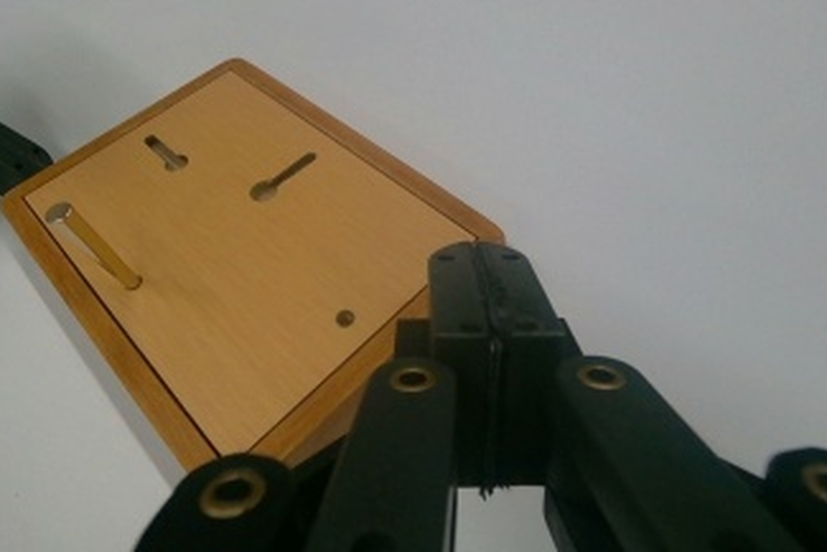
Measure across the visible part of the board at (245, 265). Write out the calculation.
Real span ≈ 12.0 cm
Opposite edges: (107, 361), (398, 160)
Span in pixels = √((398 - 107)² + (361 - 160)²) = 354 px
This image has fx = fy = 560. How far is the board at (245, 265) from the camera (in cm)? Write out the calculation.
Distance = focal length · real span / span in pixels = 560 · 12.0 / 354 = 19.0 cm
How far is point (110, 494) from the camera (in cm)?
17.1
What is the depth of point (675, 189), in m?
0.222
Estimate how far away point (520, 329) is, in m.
0.078
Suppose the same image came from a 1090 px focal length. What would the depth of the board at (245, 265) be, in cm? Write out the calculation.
Distance = focal length · real span / span in pixels = 1090 · 12.0 / 354 = 36.9 cm
